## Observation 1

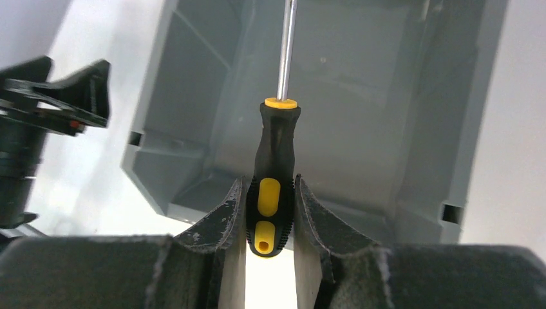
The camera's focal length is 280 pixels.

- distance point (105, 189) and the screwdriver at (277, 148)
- 427 millimeters
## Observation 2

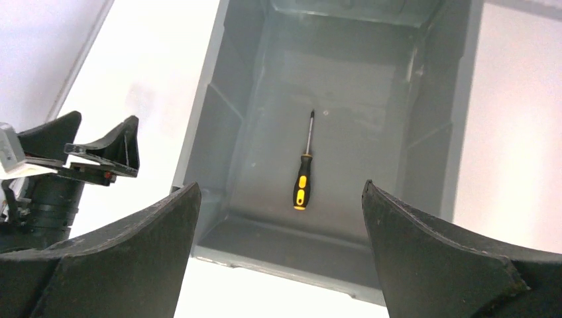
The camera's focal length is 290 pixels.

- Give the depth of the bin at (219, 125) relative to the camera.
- 374 millimeters
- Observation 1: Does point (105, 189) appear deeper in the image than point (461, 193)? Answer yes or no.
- yes
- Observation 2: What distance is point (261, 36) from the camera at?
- 484 millimeters
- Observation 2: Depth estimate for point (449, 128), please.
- 293 millimeters
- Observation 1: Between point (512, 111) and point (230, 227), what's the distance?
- 415 millimeters
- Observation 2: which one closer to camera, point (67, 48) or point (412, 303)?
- point (412, 303)
